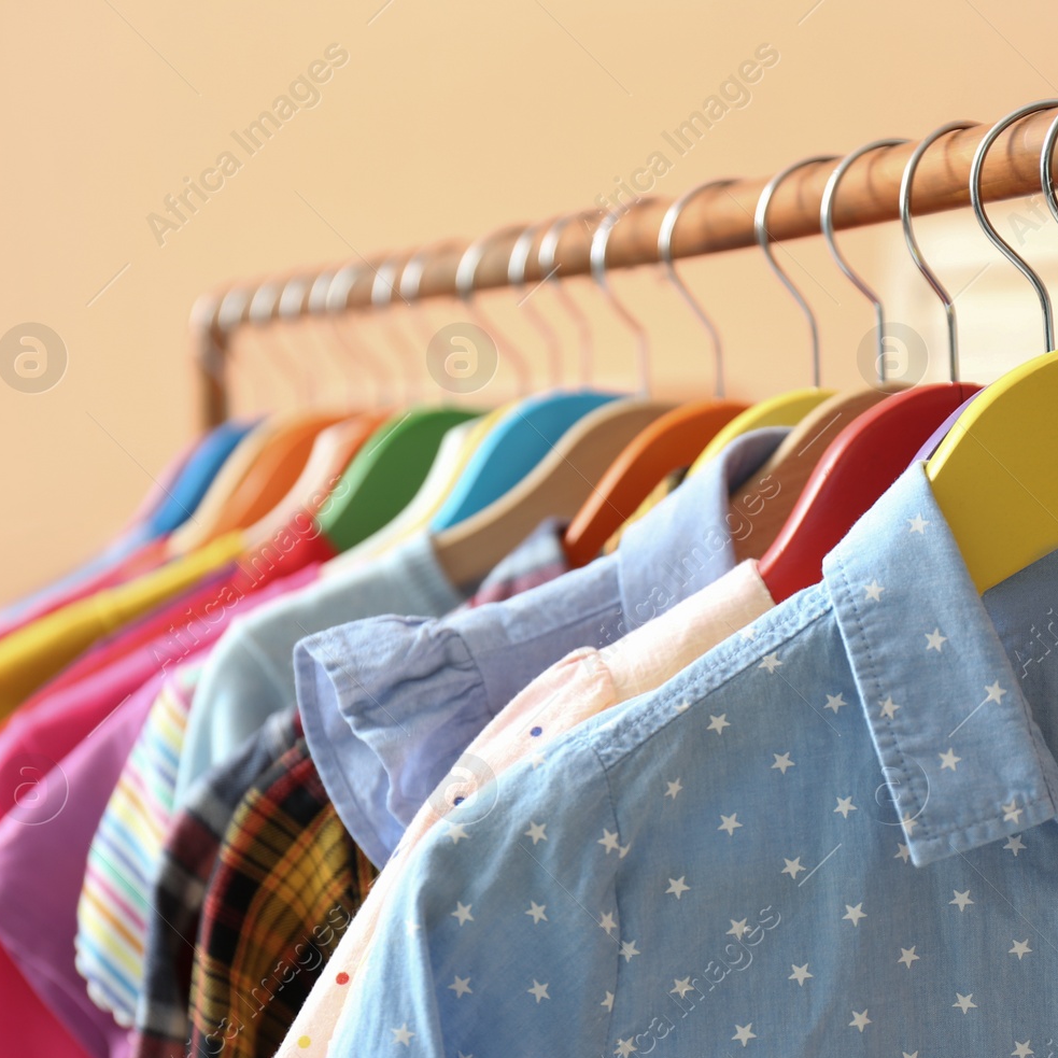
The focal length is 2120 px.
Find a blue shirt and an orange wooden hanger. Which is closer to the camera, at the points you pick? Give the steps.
Blue shirt: at (496, 651), depth ≈ 79.6 cm
Orange wooden hanger: at (658, 434), depth ≈ 92.4 cm
Compare the depths: 79.6 < 92.4
Closer: blue shirt
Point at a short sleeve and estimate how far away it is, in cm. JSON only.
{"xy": [385, 717], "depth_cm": 77.2}
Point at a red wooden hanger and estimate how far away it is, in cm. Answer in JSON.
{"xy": [855, 447], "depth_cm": 76.6}
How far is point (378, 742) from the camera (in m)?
0.770
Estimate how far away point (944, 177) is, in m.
0.793
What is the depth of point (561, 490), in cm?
97.0
